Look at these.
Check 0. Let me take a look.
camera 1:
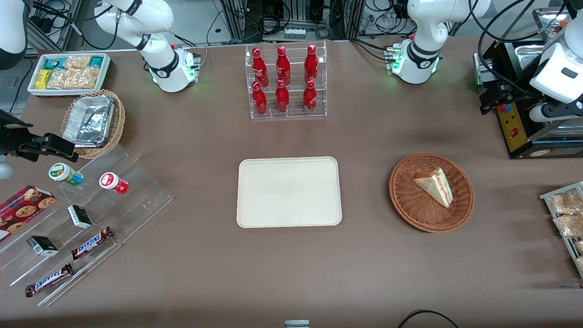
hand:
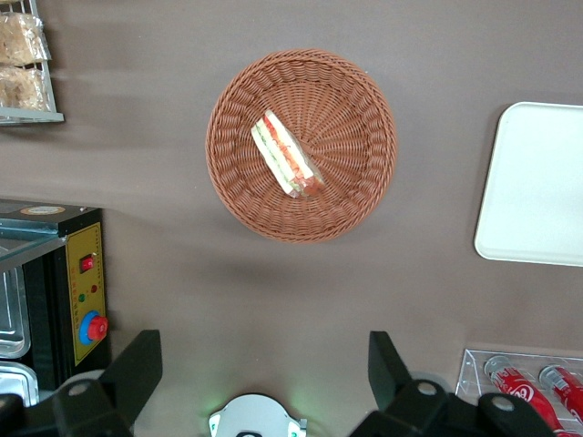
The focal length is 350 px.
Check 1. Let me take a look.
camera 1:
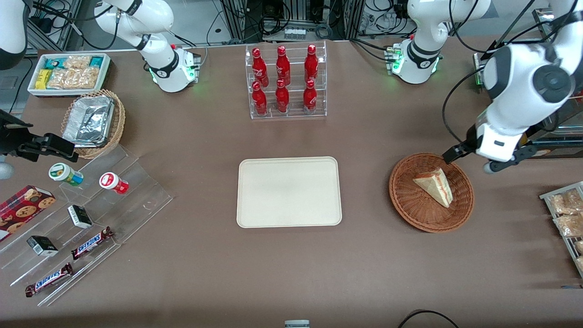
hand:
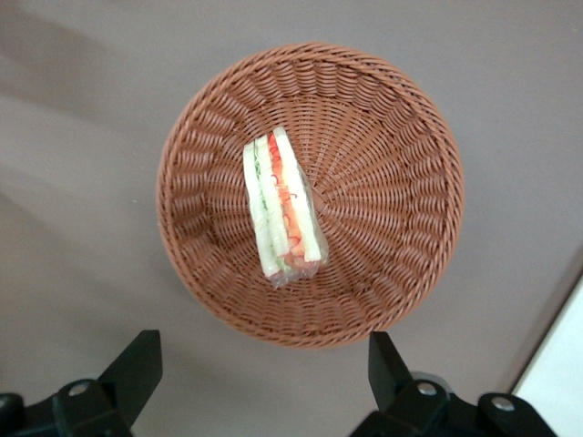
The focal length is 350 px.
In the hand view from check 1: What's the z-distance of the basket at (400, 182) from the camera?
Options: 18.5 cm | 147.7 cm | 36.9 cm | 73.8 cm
36.9 cm

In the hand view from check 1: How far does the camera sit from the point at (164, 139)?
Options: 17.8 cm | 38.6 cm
38.6 cm

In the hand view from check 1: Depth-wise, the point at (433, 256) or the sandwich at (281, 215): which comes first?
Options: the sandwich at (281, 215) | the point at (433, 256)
the sandwich at (281, 215)

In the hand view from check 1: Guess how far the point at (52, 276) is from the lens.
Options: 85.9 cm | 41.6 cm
41.6 cm

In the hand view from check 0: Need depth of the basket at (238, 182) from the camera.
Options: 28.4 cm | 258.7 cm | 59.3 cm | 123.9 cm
59.3 cm

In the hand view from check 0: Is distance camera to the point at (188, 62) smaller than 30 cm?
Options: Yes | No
No

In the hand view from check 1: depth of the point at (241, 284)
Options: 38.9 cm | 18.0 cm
38.9 cm

